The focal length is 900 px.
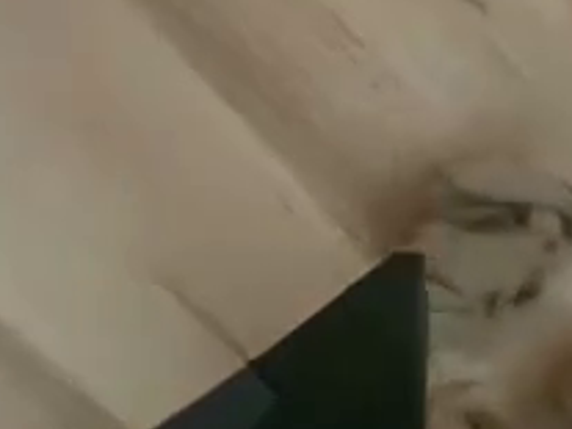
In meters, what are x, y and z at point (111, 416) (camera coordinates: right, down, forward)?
(-0.049, 0.059, 0.287)

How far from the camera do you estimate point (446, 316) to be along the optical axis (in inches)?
10.71

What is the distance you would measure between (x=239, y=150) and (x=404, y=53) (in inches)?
2.12

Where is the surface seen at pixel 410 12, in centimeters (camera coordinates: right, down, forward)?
(3.4, -5.6, 24.3)

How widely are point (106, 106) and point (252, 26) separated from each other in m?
0.04

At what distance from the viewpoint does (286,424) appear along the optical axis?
7.0 centimetres

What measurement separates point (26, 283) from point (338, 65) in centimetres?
10.8

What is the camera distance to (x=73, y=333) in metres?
0.28

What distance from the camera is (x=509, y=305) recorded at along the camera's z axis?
26.9 centimetres

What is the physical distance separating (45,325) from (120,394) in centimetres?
3.0

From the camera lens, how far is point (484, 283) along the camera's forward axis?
0.27 metres

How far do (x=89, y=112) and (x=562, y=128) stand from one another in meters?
0.13

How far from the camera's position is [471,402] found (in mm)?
281

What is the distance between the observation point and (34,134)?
260 mm

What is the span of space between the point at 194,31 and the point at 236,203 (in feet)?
0.16

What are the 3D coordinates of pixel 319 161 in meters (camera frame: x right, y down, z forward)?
(0.010, -0.015, 0.258)

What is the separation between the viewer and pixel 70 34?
251 millimetres

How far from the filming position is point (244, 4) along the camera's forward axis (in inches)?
9.65
